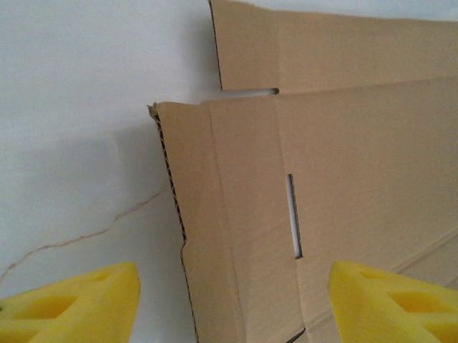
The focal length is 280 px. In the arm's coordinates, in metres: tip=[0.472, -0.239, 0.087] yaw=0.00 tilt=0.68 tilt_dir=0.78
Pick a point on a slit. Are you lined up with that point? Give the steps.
Slit: at (290, 181)
Where the gripper would land if it went straight down: (174, 239)
Gap right in the image ~ 0.079 m
Gap up in the image ~ 0.028 m
Image right, in the arm's axes = (cos(yaw), sin(yaw)) = (cos(0.00), sin(0.00)) = (1.000, 0.000)
Image up, in the arm's axes = (-sin(yaw), cos(yaw)) = (0.000, 1.000)
Move = gap right * image right + gap up * image up = 0.079 * (1.000, 0.000) + 0.028 * (0.000, 1.000) = (0.079, 0.028) m
Goal = tip + move = (0.472, -0.239) + (0.079, 0.028) = (0.551, -0.211) m
Length of the move = sqrt(0.079**2 + 0.028**2) = 0.084 m
Lined up (within 0.02 m)? 0.084 >= 0.02, so no
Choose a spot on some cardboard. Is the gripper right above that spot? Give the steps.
Cardboard: at (360, 124)
Where the gripper would land if it went straight down: (174, 239)
Gap right in the image ~ 0.147 m
Gap up in the image ~ 0.071 m
Image right, in the arm's axes = (cos(yaw), sin(yaw)) = (cos(0.00), sin(0.00)) = (1.000, 0.000)
Image up, in the arm's axes = (-sin(yaw), cos(yaw)) = (0.000, 1.000)
Move = gap right * image right + gap up * image up = 0.147 * (1.000, 0.000) + 0.071 * (0.000, 1.000) = (0.147, 0.071) m
Goal = tip + move = (0.472, -0.239) + (0.147, 0.071) = (0.619, -0.168) m
Length of the move = sqrt(0.147**2 + 0.071**2) = 0.163 m
Lined up (within 0.02 m)? 0.163 >= 0.02, so no
